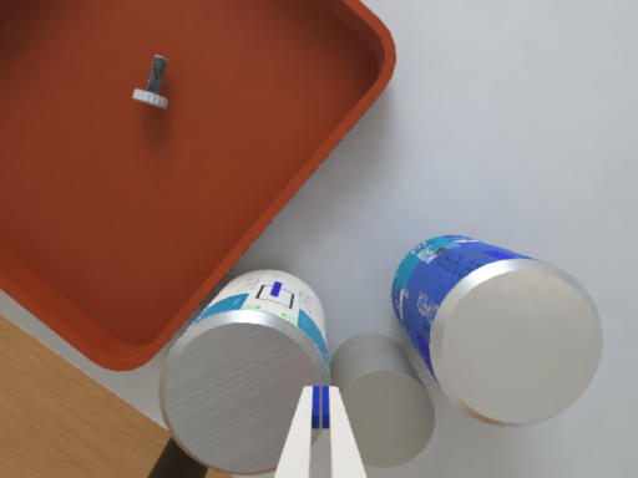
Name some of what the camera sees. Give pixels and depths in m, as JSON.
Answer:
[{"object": "cylinder", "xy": [383, 400], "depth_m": 0.251}, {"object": "can", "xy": [497, 329], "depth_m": 0.201}, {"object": "tray", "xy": [175, 173], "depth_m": 0.299}, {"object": "bolt", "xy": [153, 85], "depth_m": 0.280}]

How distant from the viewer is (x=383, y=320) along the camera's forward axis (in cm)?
31.3

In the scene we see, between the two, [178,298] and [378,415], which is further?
[178,298]

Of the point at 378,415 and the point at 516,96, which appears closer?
the point at 378,415

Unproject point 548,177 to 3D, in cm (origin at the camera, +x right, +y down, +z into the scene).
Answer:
(14.5, -3.9, 30.4)

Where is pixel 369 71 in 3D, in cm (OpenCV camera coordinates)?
(3.1, -10.2, 29.3)

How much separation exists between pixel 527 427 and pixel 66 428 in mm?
1000

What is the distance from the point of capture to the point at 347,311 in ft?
1.024

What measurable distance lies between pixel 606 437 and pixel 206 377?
10.96 inches

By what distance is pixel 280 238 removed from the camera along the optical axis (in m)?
0.307

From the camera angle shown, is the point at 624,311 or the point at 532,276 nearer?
the point at 532,276

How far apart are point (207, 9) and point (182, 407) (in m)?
0.225

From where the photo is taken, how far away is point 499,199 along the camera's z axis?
30.6cm

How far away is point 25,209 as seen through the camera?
0.300 m

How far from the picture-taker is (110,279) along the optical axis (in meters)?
0.305

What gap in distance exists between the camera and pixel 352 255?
0.308 metres

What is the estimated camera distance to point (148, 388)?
316 millimetres

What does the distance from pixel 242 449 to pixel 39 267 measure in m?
0.188
